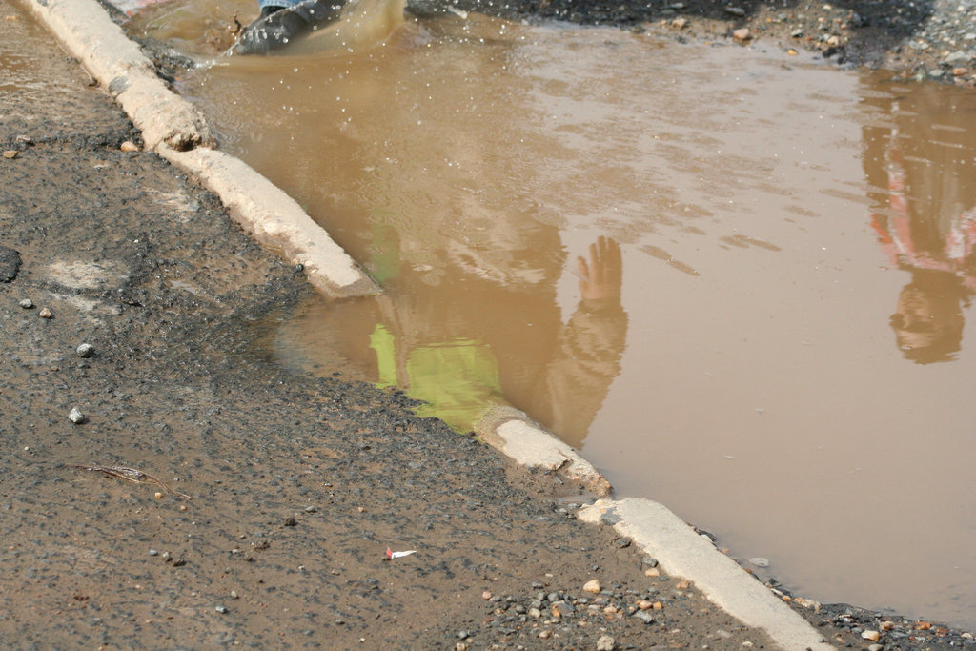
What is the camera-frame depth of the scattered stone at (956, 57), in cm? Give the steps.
Edge pixels: (943, 59), (972, 58)
Physical size parallel to the image plane ≈ 21.0 cm
Size in the image = √((972 - 943)² + (59 - 58)²) = 29 px
Focal length ≈ 960 px
Distance from the camera = focal length × physical size / size in the image = 960 × 21.0 / 29 = 695.2 cm
